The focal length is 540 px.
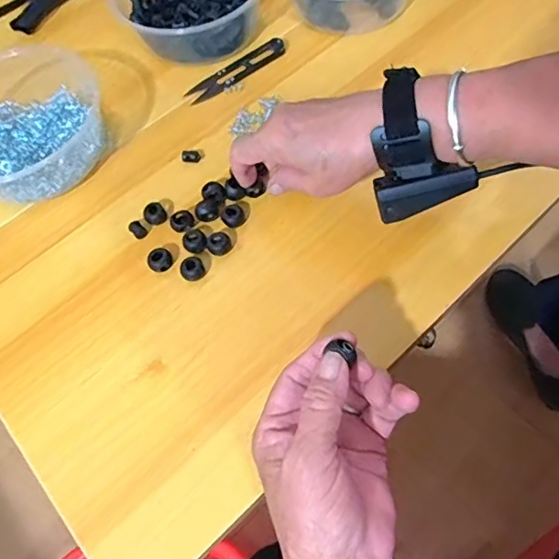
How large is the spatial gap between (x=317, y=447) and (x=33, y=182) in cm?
31.2

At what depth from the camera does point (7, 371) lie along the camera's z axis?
37.5 centimetres

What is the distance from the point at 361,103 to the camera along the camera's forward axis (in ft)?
1.06

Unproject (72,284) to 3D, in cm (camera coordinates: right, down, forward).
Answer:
(-14.8, 0.3, 40.2)

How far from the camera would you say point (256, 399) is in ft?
1.16

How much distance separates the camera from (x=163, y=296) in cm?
39.0

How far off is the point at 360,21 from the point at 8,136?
0.32 metres

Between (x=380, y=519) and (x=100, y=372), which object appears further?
(x=100, y=372)

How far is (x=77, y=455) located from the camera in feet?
1.13

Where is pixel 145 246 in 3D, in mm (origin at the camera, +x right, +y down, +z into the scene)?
(-99, -25, 408)

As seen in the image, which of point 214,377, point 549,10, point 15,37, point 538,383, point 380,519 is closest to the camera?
point 380,519

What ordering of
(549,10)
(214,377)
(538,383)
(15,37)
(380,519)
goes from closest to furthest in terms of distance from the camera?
(380,519)
(214,377)
(549,10)
(15,37)
(538,383)

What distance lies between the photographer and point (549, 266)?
843mm

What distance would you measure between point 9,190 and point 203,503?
272 millimetres

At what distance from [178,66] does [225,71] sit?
0.04 m

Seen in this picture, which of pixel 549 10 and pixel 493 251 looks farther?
pixel 549 10

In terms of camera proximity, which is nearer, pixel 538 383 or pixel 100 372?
pixel 100 372

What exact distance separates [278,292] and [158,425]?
0.12 m

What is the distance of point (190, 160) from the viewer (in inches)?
17.29

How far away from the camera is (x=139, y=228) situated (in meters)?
0.41

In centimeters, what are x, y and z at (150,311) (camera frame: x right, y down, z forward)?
(-8.9, 2.2, 38.6)

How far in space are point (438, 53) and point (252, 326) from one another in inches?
12.02

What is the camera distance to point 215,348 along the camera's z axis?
37.1cm
